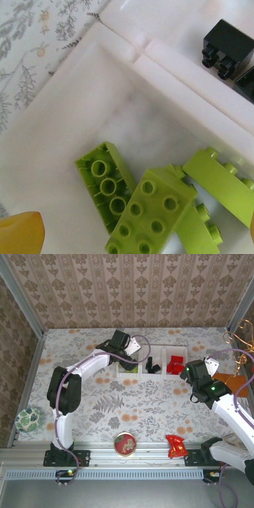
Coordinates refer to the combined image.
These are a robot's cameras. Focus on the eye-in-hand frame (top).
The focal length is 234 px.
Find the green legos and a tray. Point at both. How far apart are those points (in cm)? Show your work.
Green legos: at (149, 226), depth ≈ 13.5 cm
Tray: at (212, 112), depth ≈ 11.3 cm
Offset across the image ≈ 7.0 cm
Depth offset = 13.5 − 11.3 = 2.2 cm
Distance = √(offset across the image² + depth offset²) = √(7.0² + 2.2²) = 7.3 cm
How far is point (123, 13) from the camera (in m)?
0.135
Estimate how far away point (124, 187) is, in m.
0.183
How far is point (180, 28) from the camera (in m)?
0.195
